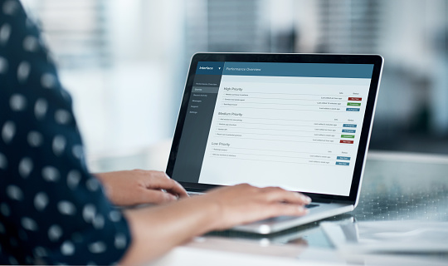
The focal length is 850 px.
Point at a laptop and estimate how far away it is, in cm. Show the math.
Pixel: (277, 128)
Endpoints: (176, 130), (370, 125)
Size in pixels = √((370 - 176)² + (130 - 125)²) = 194 px
True size ≈ 30.5 cm
Distance from the camera = focal length × true size / size in pixels = 850 × 30.5 / 194 = 133.6 cm
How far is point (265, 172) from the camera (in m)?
1.32
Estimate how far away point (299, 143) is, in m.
1.31
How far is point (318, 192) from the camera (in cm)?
126.8
